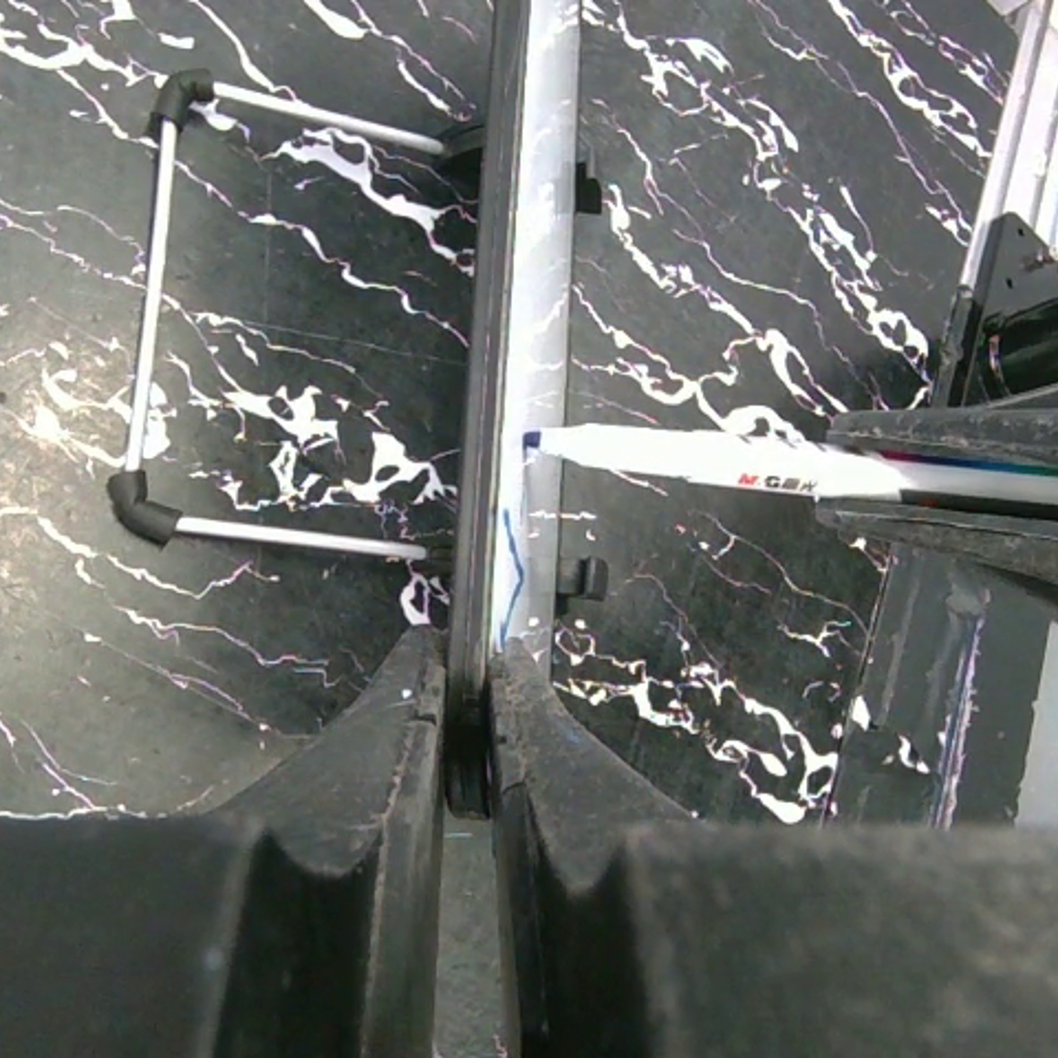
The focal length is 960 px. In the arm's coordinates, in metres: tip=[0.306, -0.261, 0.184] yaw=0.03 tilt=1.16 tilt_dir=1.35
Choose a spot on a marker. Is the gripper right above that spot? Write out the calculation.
Marker: pixel (865, 472)
Where the gripper would land: (204, 697)
Error right in the image ≈ 0.074 m
Error up in the image ≈ 0.036 m
Image right, in the arm's axes = (cos(yaw), sin(yaw)) = (cos(0.03), sin(0.03)) = (1.000, 0.030)
Image up, in the arm's axes = (-sin(yaw), cos(yaw)) = (-0.030, 1.000)
Move = error right × image right + error up × image up = 0.074 × (1.000, 0.030) + 0.036 × (-0.030, 1.000) = (0.073, 0.038) m
Goal = tip + move = (0.306, -0.261) + (0.073, 0.038) = (0.379, -0.223) m
Length of the move = √(0.073² + 0.038²) = 0.082 m
Lined up (within 0.02 m)? 0.082 ≥ 0.02, so no
